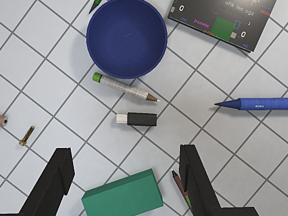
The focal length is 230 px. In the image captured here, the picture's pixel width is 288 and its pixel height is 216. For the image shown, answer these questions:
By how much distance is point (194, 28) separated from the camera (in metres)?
0.307

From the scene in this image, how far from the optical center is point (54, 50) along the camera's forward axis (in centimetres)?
31.2

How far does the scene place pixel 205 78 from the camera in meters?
0.313

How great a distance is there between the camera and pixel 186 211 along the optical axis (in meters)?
0.327

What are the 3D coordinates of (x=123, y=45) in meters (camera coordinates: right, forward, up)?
(-0.028, 0.307, 0.085)

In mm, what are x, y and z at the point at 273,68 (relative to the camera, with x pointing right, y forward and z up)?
(177, 311, 55)

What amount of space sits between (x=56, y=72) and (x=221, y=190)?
0.287 meters

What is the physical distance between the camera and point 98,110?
0.317m

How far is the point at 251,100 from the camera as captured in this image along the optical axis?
300 mm

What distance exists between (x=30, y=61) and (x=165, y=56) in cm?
18.9

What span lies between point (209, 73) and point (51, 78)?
222 millimetres

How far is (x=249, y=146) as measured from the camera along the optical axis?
31.9 centimetres

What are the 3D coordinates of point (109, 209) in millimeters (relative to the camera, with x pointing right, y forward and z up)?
(-46, 301, -135)

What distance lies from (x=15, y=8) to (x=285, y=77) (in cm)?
38.5

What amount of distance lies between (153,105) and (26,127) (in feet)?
0.606

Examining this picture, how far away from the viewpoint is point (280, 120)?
0.316m

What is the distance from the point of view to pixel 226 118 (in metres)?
0.317
